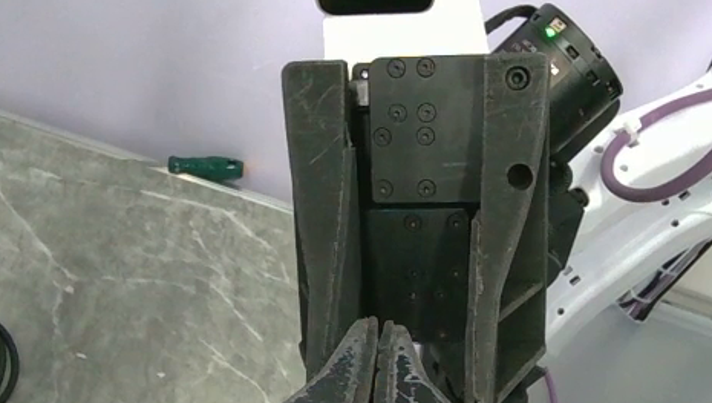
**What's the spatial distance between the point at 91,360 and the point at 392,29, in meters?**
It comes to 0.450 meters.

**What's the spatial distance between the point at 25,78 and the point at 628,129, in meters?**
It comes to 0.678 meters.

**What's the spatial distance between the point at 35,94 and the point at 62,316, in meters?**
It comes to 0.326 meters.

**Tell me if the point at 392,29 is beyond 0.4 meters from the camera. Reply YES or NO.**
NO

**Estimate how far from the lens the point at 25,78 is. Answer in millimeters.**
794 millimeters.

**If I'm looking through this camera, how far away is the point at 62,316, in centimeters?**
The depth is 59.4 centimeters.

